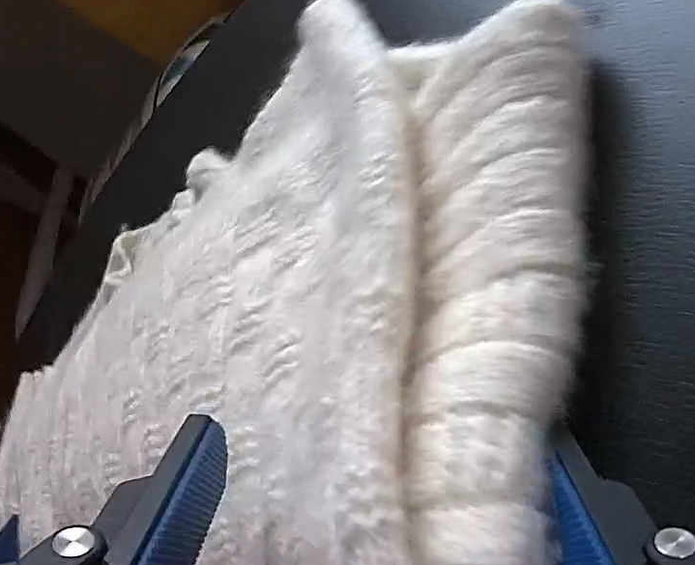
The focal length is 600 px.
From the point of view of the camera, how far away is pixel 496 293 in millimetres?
116

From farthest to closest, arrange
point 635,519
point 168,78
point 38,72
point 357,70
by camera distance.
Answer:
point 38,72 → point 168,78 → point 357,70 → point 635,519

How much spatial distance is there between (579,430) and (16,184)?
182.2 centimetres

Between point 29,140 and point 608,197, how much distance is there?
4.363 ft

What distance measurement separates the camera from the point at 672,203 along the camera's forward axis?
114mm

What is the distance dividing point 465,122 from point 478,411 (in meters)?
0.070

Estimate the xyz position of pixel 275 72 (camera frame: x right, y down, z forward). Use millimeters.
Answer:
(-41, -117, 320)

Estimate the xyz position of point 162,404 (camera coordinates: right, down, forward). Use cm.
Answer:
(-6.8, 4.5, 20.9)

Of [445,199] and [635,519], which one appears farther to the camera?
[445,199]

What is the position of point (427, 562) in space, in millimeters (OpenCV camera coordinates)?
(14, 50, 97)

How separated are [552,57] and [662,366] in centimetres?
7.6

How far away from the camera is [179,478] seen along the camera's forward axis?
0.099 m

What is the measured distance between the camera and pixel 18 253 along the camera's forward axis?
5.288 feet

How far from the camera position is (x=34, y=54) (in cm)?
101.1

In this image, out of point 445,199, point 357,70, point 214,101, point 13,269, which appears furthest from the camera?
point 13,269

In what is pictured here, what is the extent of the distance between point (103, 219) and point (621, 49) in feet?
1.712

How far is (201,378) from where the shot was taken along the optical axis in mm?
192

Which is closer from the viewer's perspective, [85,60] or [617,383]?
[617,383]

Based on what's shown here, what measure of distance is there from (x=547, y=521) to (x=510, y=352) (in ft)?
0.107

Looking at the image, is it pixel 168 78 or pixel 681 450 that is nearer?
pixel 681 450

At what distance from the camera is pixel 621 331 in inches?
4.53

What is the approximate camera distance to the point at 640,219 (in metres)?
0.119

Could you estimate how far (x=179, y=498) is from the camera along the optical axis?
95 millimetres
